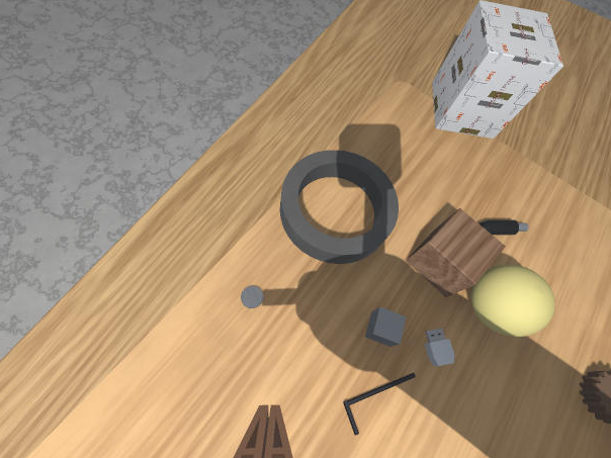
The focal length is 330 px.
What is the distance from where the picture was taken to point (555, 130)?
394 mm

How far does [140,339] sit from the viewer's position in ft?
0.81

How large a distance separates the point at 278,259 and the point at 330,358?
0.09 m

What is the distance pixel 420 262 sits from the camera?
0.28 meters

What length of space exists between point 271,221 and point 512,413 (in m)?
0.25

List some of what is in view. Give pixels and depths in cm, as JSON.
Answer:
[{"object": "ball", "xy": [513, 300], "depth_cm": 24.1}, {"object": "hex key", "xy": [370, 394], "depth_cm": 24.7}, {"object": "cube", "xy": [455, 254], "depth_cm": 25.7}, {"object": "plug", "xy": [439, 348], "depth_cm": 26.1}, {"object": "coin", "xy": [252, 296], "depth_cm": 26.8}, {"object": "block", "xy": [385, 327], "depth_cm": 25.1}]

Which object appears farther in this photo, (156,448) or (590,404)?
(590,404)

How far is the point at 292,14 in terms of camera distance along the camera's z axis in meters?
1.63

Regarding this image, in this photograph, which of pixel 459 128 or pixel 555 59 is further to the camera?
pixel 459 128

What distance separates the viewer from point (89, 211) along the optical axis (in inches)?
42.88

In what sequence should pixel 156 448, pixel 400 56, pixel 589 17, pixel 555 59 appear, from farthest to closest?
pixel 589 17
pixel 400 56
pixel 555 59
pixel 156 448

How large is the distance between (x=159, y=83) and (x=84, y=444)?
1427 mm

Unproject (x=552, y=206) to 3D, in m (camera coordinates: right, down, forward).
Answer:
(0.258, -0.023, 0.346)

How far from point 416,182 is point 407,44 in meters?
0.21

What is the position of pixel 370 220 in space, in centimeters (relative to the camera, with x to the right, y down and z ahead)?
(6.2, -0.8, 31.3)

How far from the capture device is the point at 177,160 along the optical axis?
1211mm

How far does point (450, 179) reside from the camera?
1.132 feet

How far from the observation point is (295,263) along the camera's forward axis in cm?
28.7
